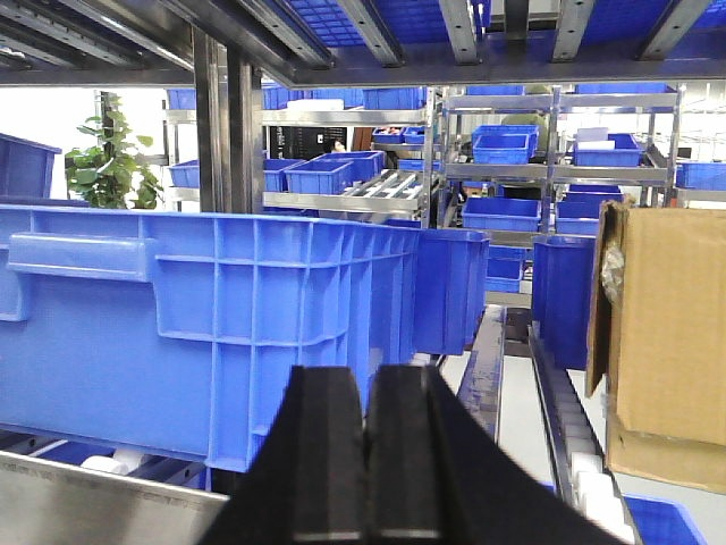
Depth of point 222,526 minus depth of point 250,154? Approximately -982 millimetres
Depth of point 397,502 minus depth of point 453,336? Approximately -682 millimetres
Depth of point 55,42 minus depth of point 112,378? Approximately 769 millimetres
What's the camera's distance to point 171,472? Approximately 412 millimetres
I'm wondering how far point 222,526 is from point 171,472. Approximately 388 millimetres
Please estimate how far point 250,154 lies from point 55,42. Approximately 491 millimetres
